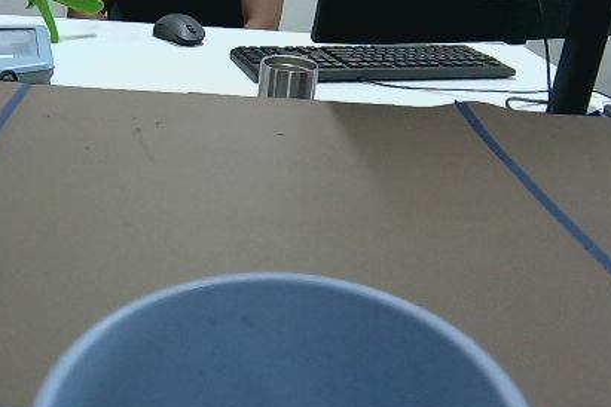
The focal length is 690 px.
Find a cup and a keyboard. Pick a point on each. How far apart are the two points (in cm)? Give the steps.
Cup: at (286, 76), depth ≈ 66.0 cm
Keyboard: at (412, 61), depth ≈ 110.7 cm
Gap in the image plane ≈ 26.9 cm
Depth gap = 110.7 − 66.0 = 44.7 cm
Distance = √(gap in the image plane² + depth gap²) = √(26.9² + 44.7²) = 52.2 cm
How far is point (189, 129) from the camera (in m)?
0.552
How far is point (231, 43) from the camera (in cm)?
119.9
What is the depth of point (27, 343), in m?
0.307
